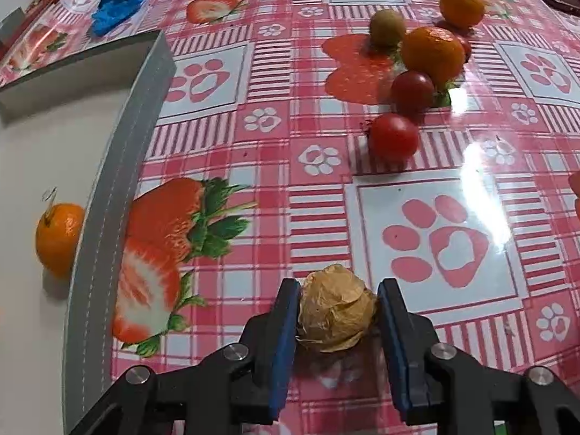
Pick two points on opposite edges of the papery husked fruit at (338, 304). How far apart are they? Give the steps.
Real span ≈ 3.1 cm
Opposite edges: (334, 352), (342, 264)
Apparent span = √((342 − 334)² + (352 − 264)²) = 88 px
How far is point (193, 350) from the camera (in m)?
0.116
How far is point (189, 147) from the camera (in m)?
0.165
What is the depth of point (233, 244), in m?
0.138
